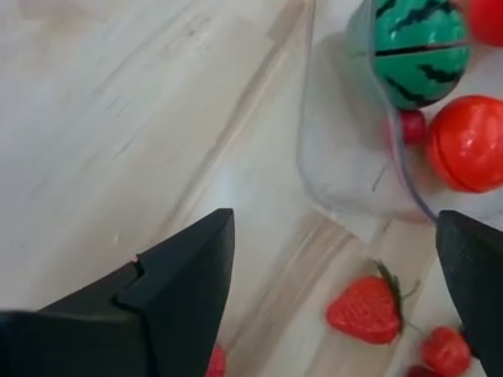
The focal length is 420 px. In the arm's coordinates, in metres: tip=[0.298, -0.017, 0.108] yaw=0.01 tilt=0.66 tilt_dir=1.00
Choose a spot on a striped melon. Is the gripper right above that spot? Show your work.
Striped melon: pixel (423, 44)
Going straight down, the gripper lands at: (236, 231)
Gap right in the image ≈ 0.069 m
Gap up in the image ≈ 0.084 m
Image right, in the arm's axes = (cos(yaw), sin(yaw)) = (cos(0.01), sin(0.01)) = (1.000, 0.010)
Image up, in the arm's axes = (-sin(yaw), cos(yaw)) = (-0.010, 1.000)
Move = gap right × image right + gap up × image up = 0.069 × (1.000, 0.010) + 0.084 × (-0.010, 1.000) = (0.068, 0.085) m
New position = tip + move = (0.298, -0.017) + (0.068, 0.085) = (0.366, 0.068) m
Distance to move = √(0.068² + 0.085²) = 0.109 m
Lined up (within 0.02 m)? 0.109 ≥ 0.02, so no
